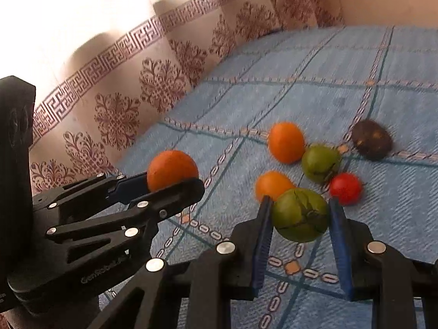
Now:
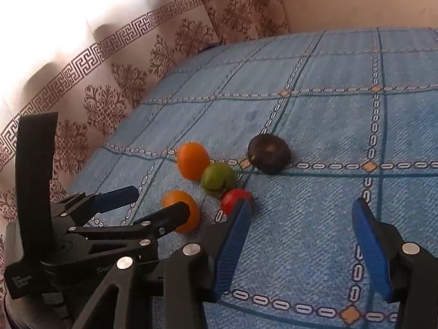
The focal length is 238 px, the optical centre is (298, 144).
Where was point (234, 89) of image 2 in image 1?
[315, 74]
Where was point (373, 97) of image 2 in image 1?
out of view
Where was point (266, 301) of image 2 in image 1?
hidden
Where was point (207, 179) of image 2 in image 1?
[312, 162]
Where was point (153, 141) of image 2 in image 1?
[226, 119]
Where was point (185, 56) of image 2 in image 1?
[245, 39]
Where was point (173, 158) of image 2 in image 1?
[256, 138]
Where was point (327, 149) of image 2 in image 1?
[425, 140]
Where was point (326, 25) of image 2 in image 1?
[382, 21]
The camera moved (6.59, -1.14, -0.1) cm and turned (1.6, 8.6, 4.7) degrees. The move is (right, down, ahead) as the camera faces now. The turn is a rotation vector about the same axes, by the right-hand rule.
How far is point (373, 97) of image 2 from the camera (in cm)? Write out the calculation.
Same point in image 1: out of view, so can't triangulate
Depth ≈ 27.8 cm
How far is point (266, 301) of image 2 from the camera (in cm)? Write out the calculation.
Same point in image 1: hidden, so can't triangulate
Depth ≈ 14.0 cm
